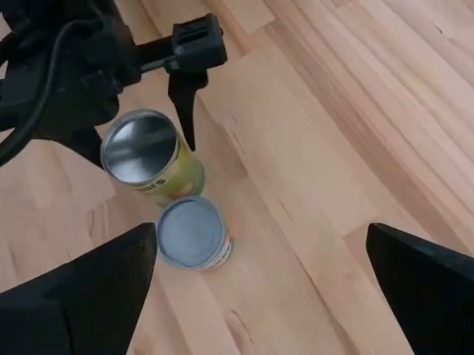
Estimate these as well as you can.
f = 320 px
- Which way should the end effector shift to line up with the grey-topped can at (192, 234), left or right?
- It's left for the grey-topped can at (192, 234).
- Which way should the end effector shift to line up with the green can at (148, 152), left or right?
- It's left for the green can at (148, 152).
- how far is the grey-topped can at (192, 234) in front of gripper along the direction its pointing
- Roughly 151 mm ahead of the tips.
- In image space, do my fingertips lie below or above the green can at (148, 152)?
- In the picture, the fingertips are below the green can at (148, 152).
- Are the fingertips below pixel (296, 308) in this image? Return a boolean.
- False.
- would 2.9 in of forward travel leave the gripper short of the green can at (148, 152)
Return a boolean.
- true
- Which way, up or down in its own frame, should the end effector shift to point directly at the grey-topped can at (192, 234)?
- It's down in the gripper's frame.
